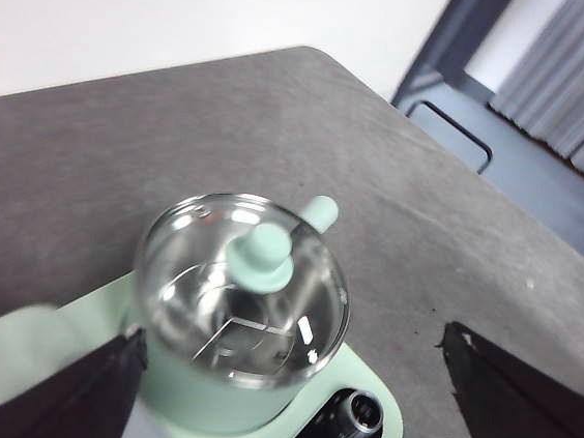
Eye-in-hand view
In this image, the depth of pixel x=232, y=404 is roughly 29.5 cm.
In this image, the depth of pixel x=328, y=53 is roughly 107.2 cm.
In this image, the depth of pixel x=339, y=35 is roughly 105.0 cm.
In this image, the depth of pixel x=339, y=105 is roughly 85.0 cm.
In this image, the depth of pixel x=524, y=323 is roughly 63.2 cm.
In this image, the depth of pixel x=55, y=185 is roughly 50.3 cm.
